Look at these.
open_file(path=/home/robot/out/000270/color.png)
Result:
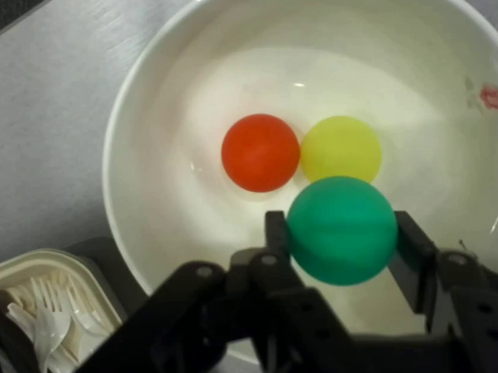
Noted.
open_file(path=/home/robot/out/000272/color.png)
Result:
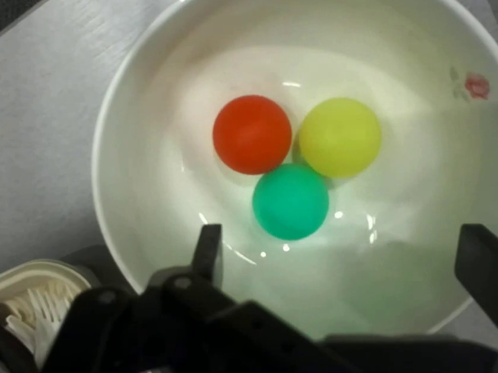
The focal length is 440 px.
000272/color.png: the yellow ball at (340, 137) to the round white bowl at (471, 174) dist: 6.1 cm
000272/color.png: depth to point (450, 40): 16.7 cm
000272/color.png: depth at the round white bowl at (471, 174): 19.7 cm
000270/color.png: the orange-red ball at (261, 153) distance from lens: 21.0 cm
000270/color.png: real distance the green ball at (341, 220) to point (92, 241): 19.0 cm
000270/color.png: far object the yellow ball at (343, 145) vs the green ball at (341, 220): The yellow ball
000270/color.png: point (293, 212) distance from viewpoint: 16.2 cm
